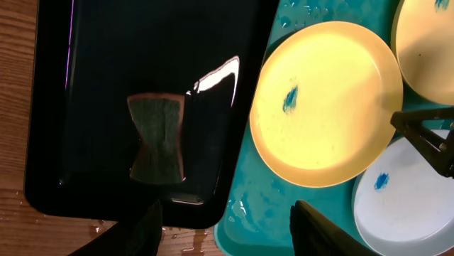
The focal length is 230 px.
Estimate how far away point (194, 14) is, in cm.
23.0
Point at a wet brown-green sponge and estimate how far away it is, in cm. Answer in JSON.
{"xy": [157, 139], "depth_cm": 22.9}
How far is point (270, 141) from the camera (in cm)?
27.4
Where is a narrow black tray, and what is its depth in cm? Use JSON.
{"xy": [106, 57], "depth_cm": 22.6}
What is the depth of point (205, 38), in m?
0.237
